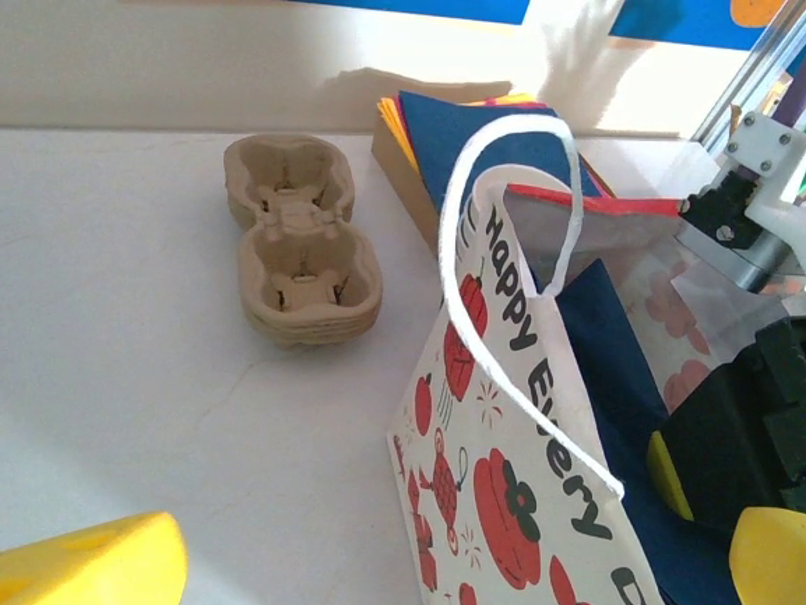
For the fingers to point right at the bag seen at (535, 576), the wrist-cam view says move down.
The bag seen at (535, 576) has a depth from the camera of 21 centimetres.
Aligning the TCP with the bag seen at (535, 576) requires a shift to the right.
